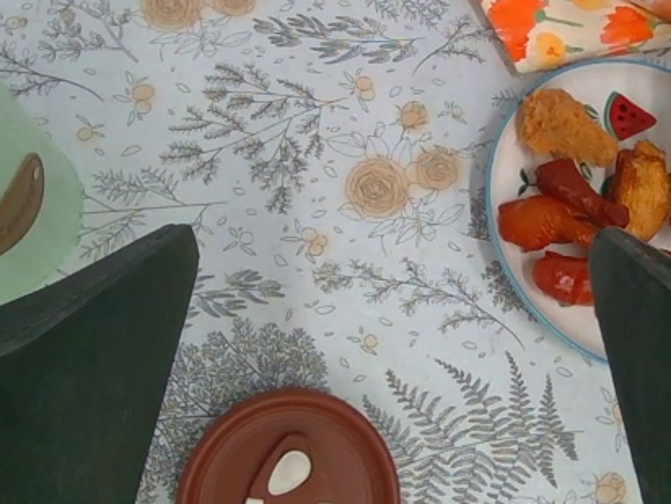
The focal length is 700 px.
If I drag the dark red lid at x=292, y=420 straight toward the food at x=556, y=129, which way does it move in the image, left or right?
right
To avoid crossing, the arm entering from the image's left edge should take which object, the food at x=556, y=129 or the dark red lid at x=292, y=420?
the dark red lid
